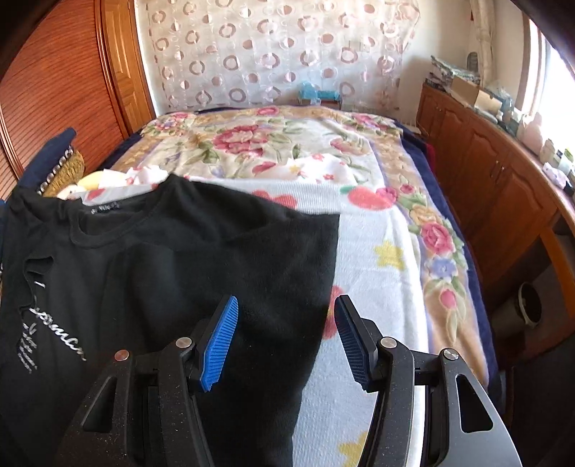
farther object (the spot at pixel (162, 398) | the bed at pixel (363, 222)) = bed at pixel (363, 222)
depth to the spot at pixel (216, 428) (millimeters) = 84
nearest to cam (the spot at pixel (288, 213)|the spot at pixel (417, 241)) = spot at pixel (288, 213)
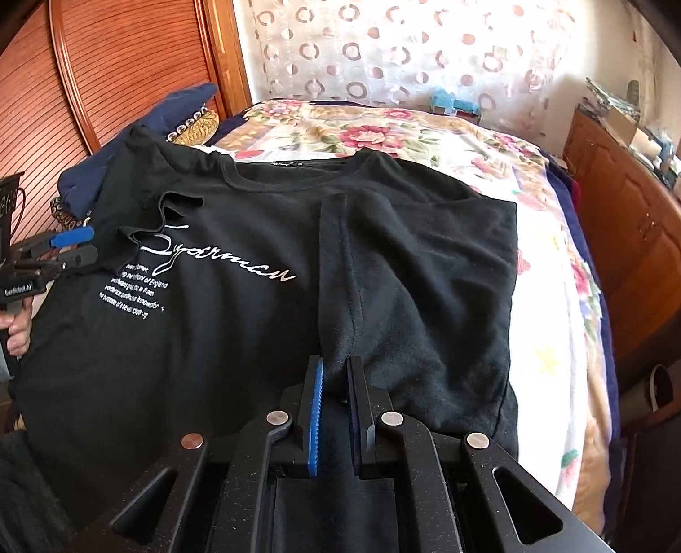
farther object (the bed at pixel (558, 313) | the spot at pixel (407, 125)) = spot at pixel (407, 125)
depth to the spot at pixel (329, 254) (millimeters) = 203
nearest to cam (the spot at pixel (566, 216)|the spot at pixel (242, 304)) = spot at pixel (242, 304)
